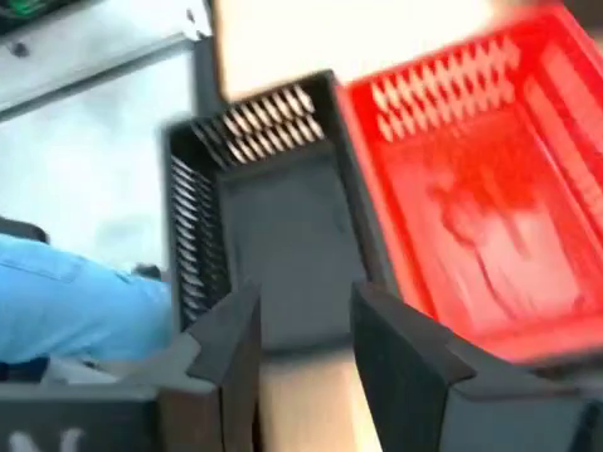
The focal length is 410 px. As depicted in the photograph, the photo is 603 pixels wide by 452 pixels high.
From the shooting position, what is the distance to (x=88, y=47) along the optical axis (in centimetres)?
159.9

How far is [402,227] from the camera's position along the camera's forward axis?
24.4cm

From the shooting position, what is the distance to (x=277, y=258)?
0.832 ft

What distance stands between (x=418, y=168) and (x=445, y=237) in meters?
0.05

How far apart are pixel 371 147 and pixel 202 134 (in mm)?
115

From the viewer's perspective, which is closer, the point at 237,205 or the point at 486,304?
the point at 486,304

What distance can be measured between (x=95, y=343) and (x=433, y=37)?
0.57 m

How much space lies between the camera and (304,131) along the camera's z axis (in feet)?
0.93

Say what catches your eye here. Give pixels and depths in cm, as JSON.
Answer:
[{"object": "black basket", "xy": [272, 239], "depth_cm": 25.9}]

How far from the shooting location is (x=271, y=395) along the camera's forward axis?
0.22 m

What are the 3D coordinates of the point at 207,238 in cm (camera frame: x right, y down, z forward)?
(-6.1, 0.8, 25.7)

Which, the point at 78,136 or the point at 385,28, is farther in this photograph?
the point at 78,136

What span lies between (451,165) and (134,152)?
4.096 ft

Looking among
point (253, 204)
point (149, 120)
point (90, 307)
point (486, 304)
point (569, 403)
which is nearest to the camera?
point (569, 403)

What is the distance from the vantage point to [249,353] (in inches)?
3.19

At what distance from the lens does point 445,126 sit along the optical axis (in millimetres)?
265

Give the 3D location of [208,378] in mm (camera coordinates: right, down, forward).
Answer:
(-13, 22, 57)

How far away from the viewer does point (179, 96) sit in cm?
135.4
